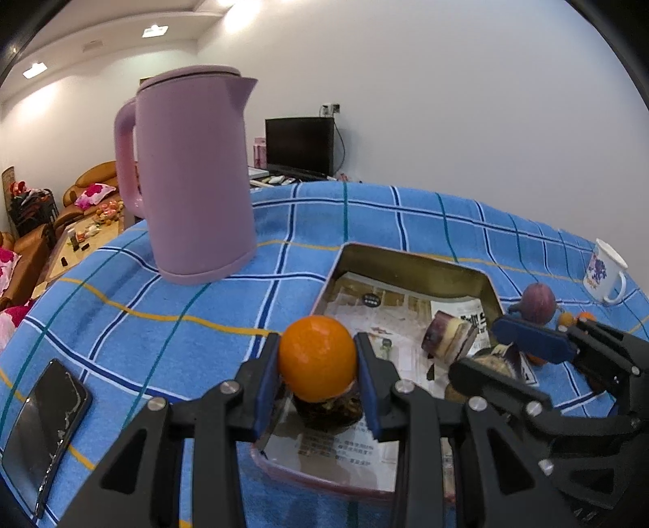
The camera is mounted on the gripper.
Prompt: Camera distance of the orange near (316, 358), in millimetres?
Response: 96 mm.

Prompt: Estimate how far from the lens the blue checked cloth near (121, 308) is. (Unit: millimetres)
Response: 202 mm.

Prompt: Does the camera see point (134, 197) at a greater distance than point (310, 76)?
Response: No.

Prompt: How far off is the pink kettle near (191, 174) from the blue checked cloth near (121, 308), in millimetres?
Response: 159 mm.

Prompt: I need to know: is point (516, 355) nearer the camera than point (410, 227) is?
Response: Yes.

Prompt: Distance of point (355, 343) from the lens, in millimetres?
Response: 110 mm.

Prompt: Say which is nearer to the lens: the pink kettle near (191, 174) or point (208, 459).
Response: Point (208, 459).

